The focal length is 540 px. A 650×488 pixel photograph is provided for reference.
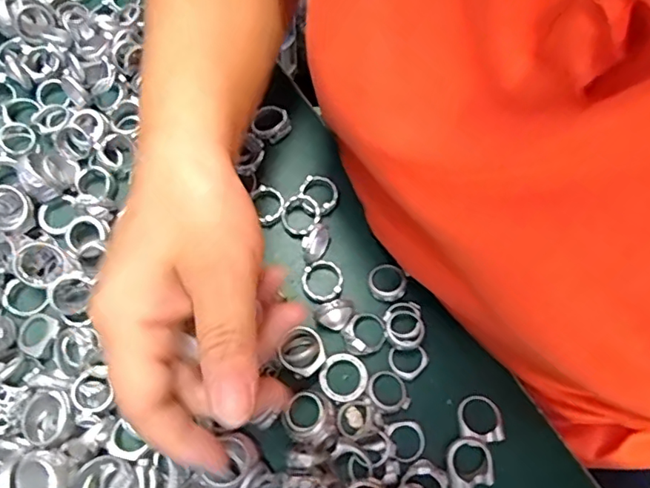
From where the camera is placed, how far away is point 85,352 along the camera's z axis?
0.28 m

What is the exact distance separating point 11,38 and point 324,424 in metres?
0.32

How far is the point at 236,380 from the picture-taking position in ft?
0.63

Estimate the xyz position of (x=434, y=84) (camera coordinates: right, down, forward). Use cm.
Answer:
(4.0, -5.8, 19.8)

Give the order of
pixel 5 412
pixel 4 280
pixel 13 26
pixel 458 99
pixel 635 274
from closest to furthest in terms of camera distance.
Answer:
pixel 635 274 < pixel 458 99 < pixel 5 412 < pixel 4 280 < pixel 13 26

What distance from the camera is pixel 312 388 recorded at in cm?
29.1

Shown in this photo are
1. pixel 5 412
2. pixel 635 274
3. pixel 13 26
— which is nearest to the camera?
pixel 635 274

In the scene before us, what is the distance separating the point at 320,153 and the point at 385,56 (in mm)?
139

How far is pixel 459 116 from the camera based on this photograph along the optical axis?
7.65 inches

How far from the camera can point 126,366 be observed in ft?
0.64

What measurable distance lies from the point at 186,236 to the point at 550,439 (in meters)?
0.22

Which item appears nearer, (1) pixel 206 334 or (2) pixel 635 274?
(2) pixel 635 274

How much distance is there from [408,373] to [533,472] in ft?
0.27

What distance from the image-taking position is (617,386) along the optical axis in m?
0.18

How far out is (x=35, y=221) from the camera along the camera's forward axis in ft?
1.03

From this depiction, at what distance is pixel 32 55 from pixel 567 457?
398 mm

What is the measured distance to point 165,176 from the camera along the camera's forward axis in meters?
0.20

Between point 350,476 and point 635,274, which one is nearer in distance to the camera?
point 635,274

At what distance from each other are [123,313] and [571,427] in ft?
0.95

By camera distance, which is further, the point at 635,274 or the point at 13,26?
the point at 13,26

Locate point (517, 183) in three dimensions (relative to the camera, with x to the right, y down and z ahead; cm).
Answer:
(6.6, -2.1, 18.5)

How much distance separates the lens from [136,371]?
0.638ft

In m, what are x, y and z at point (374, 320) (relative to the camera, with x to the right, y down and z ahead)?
(0.028, 0.043, 0.306)
